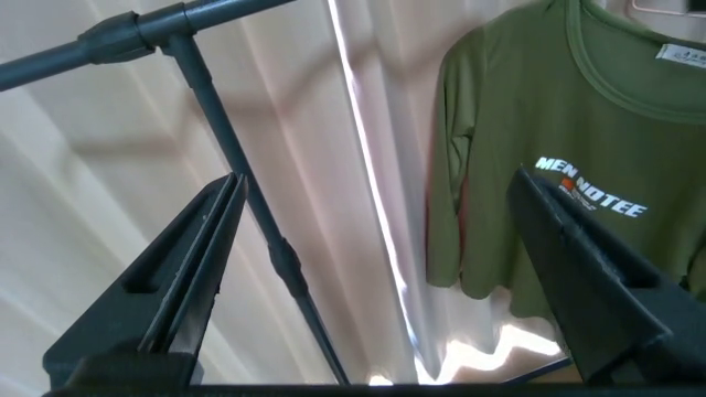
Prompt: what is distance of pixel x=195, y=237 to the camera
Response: 0.117 m or so.

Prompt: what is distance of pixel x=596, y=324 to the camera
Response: 0.106 m or so.

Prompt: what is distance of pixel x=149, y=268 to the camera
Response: 0.106 m or so.

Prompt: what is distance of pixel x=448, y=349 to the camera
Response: 1.113 m or so.

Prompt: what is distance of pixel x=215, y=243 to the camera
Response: 0.125 m or so.

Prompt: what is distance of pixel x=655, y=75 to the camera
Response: 0.386 m or so.

